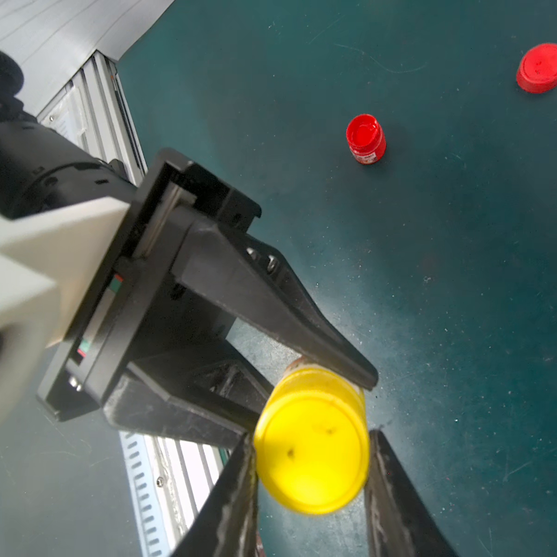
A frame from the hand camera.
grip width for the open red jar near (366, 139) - 33 millimetres
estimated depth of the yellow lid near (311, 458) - 84 millimetres
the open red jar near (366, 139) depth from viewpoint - 294 millimetres
